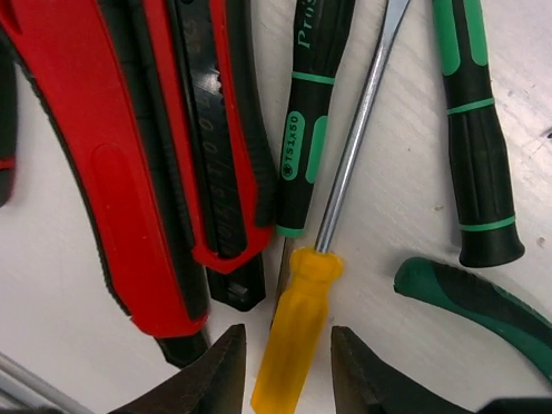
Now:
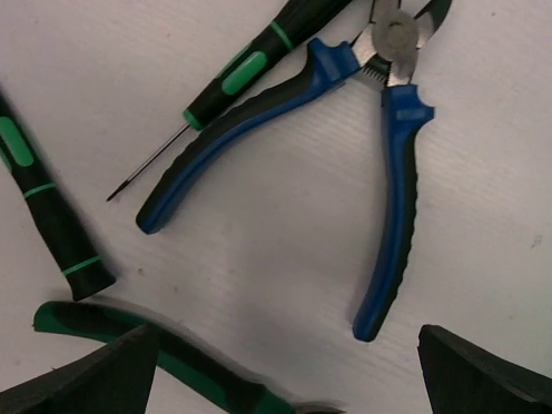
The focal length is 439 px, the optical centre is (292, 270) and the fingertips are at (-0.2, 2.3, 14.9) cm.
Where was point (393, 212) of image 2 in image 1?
out of view
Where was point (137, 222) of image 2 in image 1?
out of view
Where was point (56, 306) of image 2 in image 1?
[437, 268]
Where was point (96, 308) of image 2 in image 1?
[485, 282]
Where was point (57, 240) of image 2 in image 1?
[487, 183]
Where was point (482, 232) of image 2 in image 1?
out of view
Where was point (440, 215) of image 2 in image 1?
out of view
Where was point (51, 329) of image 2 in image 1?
[424, 297]
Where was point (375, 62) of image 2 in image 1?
out of view
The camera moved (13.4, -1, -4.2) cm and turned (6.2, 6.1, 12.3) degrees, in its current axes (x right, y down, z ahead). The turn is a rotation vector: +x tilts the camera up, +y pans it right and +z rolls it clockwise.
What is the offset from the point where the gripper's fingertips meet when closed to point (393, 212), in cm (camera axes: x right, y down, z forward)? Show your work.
Same point in image 1: out of view, so can't triangulate
Estimated depth ≈ 18.2 cm
Right of the camera = (x - centre x) * depth / focal length = (393 - 292) * 18.2 / 439 = 4.2 cm
Down from the camera = (y - centre y) * depth / focal length = (212 - 270) * 18.2 / 439 = -2.4 cm
From the fingertips = (right, down, depth) - fingertips = (4.2, -2.4, 18.2) - (-0.2, 2.3, 14.9) = (4.4, -4.7, 3.3) cm
If I closed now, would that point be between the fingertips? no
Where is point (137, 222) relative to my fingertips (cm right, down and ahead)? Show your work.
Same point in image 1: out of view, so can't triangulate
Estimated depth ≈ 18.3 cm
Right of the camera = (x - centre x) * depth / focal length = (137 - 292) * 18.3 / 439 = -6.5 cm
Down from the camera = (y - centre y) * depth / focal length = (222 - 270) * 18.3 / 439 = -2.0 cm
From the fingertips = (right, down, depth) - fingertips = (-6.5, -2.0, 18.3) - (-0.2, 2.3, 14.9) = (-6.3, -4.3, 3.4) cm
If I closed now, would that point be between the fingertips? no
